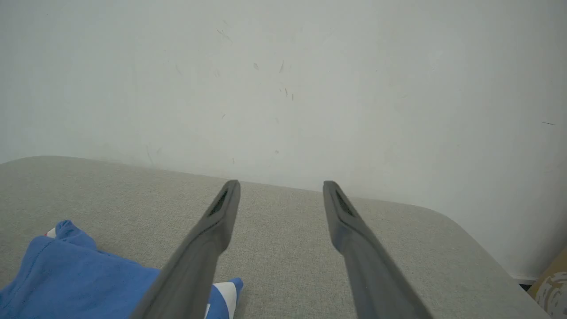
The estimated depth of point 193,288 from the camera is 6 cm.
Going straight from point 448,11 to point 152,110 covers 75 cm.
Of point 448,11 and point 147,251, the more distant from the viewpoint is point 448,11.
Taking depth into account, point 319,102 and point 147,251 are 46 cm apart.
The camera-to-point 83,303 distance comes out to 19 cm.
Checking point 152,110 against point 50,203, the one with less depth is point 50,203.
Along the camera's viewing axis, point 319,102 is 54 cm out.
